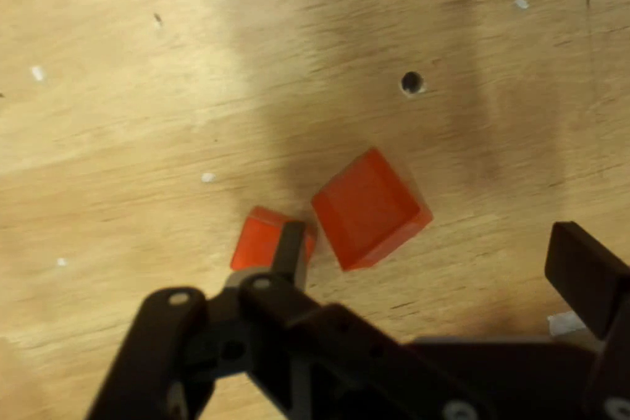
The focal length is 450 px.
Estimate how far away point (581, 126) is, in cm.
21.0
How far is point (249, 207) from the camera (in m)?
0.21
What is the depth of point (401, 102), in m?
0.20
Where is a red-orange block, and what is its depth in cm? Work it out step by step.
Location: (371, 214)
Edges: (328, 239), (403, 183)
Span in pixels = √((403 − 328)² + (239 − 183)²) = 94 px
Physical span ≈ 4.0 cm
Distance = focal length × physical span / span in pixels = 450 × 4.0 / 94 = 19.1 cm
